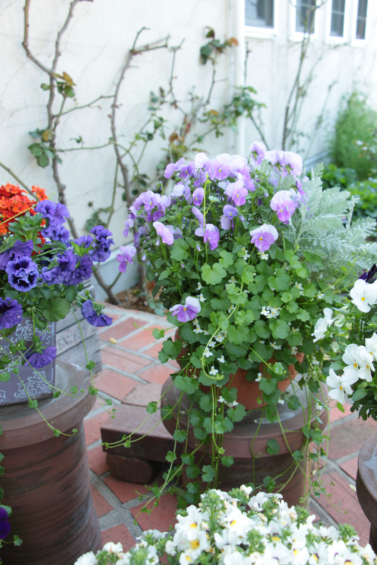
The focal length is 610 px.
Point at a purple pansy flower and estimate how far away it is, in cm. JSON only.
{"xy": [101, 243], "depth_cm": 107.8}
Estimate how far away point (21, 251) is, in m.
1.014
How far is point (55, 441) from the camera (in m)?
1.093
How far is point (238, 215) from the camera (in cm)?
105.2
